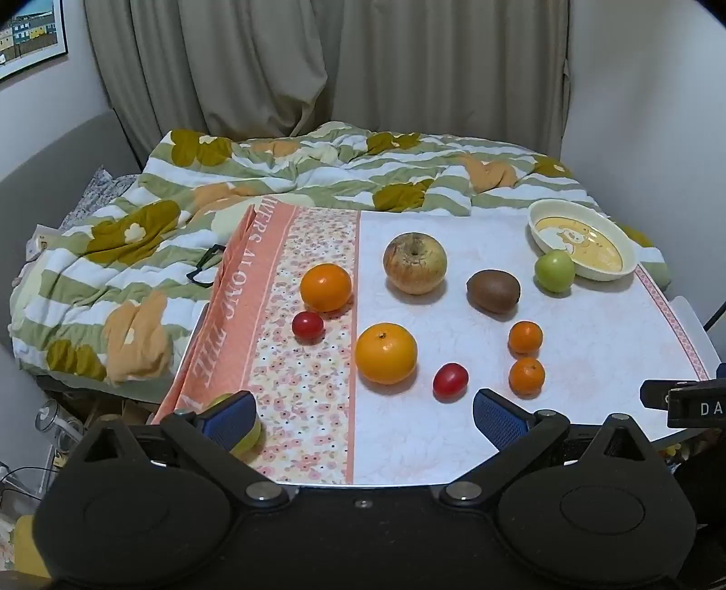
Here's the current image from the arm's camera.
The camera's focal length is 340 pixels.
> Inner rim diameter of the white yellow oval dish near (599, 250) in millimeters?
191 mm
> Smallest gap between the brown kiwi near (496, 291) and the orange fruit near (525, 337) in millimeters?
31 mm
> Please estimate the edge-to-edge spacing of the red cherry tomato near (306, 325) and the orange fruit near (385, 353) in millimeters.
57 mm
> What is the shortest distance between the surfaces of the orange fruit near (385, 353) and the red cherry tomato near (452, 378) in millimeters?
21 mm
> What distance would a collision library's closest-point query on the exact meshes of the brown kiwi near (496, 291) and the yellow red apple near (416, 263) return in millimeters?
31 mm
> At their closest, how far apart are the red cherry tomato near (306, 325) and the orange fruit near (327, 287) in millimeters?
15 mm
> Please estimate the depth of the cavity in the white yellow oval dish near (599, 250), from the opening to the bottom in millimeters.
29 mm
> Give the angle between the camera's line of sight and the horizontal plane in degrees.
44°
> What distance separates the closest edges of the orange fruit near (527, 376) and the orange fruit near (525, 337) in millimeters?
22 mm
